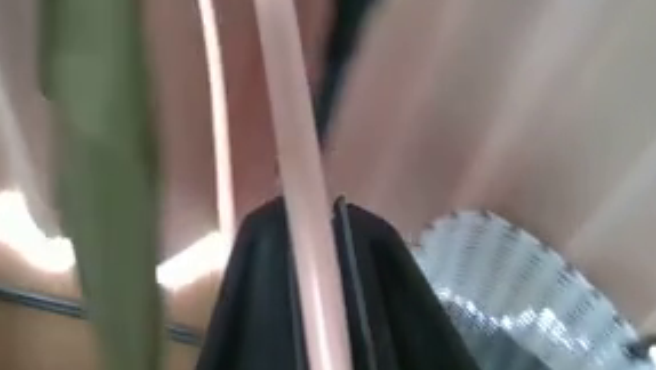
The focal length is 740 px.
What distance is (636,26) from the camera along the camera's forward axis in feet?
2.404

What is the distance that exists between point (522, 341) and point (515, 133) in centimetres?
23.4

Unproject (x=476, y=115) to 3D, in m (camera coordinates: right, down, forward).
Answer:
(0.162, -0.075, 0.854)

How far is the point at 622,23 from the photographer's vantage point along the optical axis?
73.1cm

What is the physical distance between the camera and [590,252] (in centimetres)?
105.9

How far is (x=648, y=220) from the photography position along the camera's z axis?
982mm

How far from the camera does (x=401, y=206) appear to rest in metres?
1.027

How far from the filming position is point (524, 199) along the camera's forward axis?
0.982 m

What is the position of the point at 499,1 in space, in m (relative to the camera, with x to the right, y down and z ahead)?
(0.154, -0.166, 0.716)

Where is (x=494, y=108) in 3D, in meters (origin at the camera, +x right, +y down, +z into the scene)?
(0.179, -0.081, 0.844)

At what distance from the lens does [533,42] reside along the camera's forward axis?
0.758m

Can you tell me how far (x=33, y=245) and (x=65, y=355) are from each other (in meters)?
0.187

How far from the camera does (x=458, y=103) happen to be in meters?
0.843

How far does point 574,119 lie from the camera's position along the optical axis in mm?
847

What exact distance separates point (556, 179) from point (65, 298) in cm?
72.5
